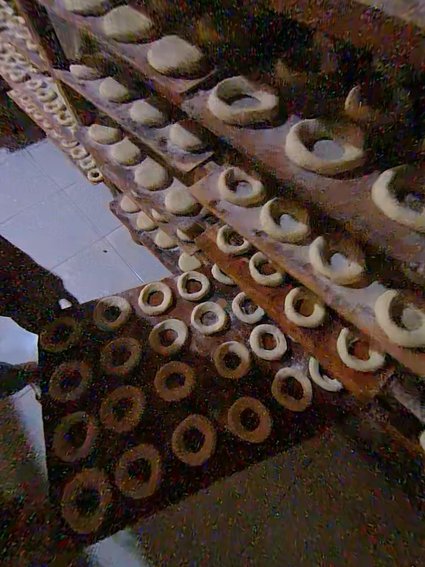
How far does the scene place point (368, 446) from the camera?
17.54 inches

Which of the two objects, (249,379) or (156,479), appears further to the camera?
(249,379)

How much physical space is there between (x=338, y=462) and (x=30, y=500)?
18.57 inches

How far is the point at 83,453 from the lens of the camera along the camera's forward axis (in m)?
0.44

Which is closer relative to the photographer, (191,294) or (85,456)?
(85,456)

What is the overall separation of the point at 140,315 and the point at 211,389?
22.5cm

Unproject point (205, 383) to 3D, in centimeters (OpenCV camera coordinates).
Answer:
(-1.4, 20.7, 54.7)

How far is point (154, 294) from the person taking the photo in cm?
63.0

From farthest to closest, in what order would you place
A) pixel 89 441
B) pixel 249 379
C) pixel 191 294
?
1. pixel 191 294
2. pixel 249 379
3. pixel 89 441

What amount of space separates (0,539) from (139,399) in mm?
242

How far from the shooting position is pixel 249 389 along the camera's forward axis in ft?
1.76

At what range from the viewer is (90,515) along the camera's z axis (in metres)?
0.38

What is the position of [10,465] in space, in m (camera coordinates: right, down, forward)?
(-0.307, 0.277, 0.401)

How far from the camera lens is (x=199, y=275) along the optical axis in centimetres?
65.6

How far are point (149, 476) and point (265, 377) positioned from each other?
271mm

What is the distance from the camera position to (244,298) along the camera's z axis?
0.63 m

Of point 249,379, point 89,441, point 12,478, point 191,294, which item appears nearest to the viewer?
point 12,478

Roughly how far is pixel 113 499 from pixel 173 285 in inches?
16.06

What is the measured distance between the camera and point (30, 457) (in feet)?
1.37

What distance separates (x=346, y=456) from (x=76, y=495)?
430mm

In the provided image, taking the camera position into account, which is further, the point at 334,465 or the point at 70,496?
the point at 334,465

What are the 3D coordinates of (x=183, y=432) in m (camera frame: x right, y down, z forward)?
(-0.053, 0.276, 0.490)

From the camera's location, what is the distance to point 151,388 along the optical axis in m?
0.53
